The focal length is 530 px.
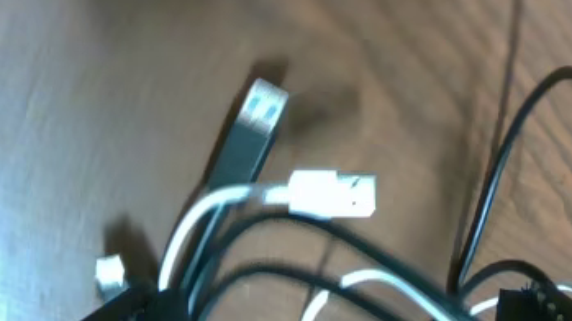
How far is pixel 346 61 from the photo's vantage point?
18.6 cm

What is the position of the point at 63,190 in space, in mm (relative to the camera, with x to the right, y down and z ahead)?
(-65, 9, 166)

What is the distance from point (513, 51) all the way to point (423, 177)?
0.066 meters

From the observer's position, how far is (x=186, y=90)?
0.554 feet

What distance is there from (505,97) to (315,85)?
3.64 inches

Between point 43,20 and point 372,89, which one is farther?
point 372,89

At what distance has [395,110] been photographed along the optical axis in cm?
20.1

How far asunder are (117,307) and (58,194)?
96mm

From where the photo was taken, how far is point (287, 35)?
0.174 metres

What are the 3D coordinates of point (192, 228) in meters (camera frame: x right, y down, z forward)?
(-0.031, 0.023, 0.185)

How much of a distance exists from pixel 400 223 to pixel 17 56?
0.151 meters

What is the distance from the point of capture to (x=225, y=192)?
0.608 ft

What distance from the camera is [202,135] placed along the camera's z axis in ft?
0.577

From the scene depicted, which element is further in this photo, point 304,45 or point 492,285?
point 492,285

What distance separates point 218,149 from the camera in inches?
7.07

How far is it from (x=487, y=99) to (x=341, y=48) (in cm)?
7.6

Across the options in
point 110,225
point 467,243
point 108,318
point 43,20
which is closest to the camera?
point 108,318

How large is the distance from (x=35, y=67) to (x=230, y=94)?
2.18 inches

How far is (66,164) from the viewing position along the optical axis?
163 millimetres

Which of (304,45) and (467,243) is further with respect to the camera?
(467,243)

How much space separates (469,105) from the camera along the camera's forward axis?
0.705ft

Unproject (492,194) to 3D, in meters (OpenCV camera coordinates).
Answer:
(0.094, 0.015, 0.235)

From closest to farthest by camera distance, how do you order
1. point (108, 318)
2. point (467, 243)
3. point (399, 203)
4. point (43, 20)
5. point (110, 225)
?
point (108, 318), point (43, 20), point (110, 225), point (399, 203), point (467, 243)
